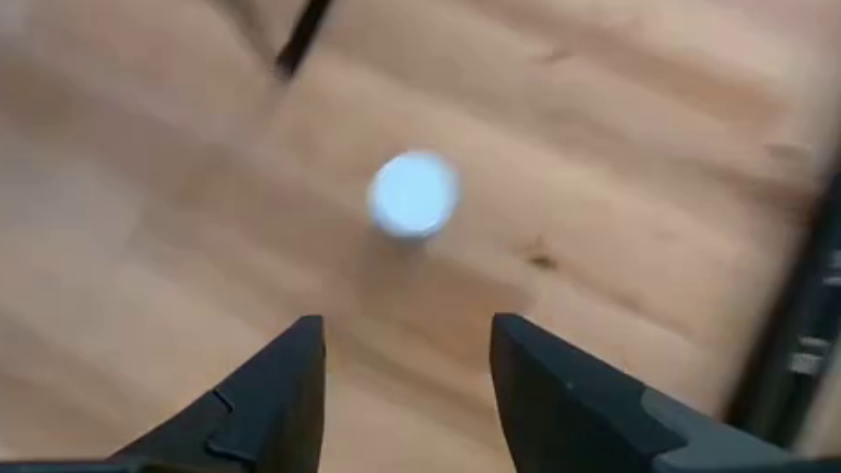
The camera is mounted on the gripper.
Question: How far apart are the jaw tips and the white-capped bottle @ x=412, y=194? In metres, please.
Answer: 0.086 m

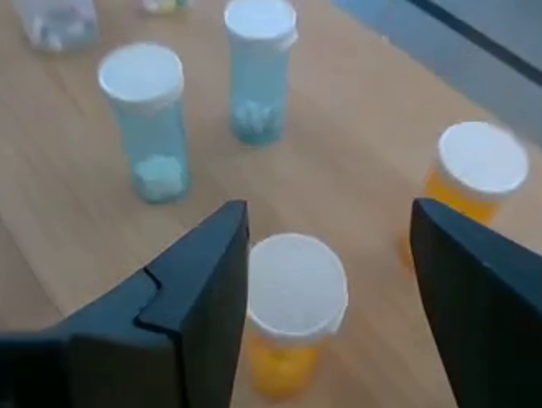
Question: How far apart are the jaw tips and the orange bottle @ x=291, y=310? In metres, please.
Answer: 0.028 m

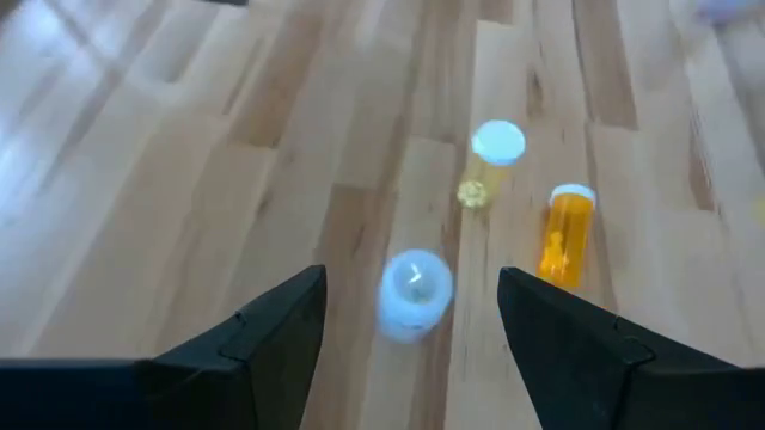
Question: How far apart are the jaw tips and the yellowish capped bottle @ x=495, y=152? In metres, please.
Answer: 0.121 m

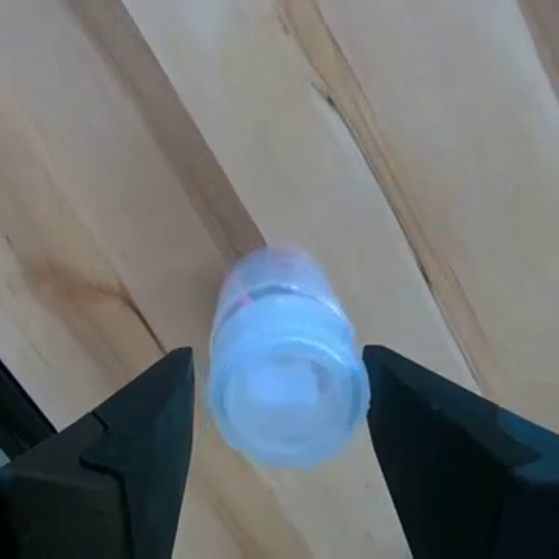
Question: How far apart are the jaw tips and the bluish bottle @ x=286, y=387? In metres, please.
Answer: 0.022 m

